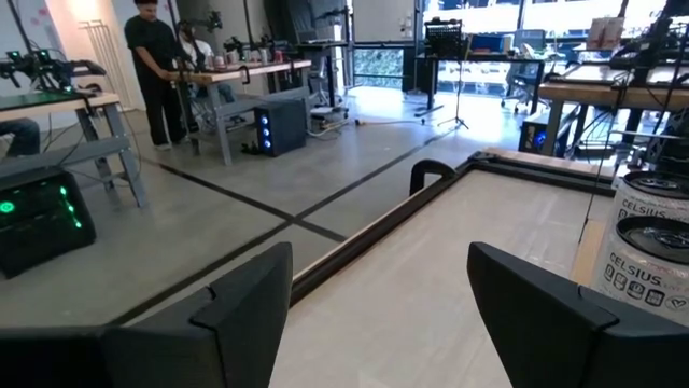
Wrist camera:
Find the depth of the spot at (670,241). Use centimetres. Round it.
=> ~21 centimetres.
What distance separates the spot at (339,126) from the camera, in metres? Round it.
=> ~4.35 metres.
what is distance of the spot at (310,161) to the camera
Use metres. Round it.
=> ~3.38 metres.
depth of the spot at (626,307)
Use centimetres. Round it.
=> ~6 centimetres.
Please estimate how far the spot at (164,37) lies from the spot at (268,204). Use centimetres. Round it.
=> ~197 centimetres.
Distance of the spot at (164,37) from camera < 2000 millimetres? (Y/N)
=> N.
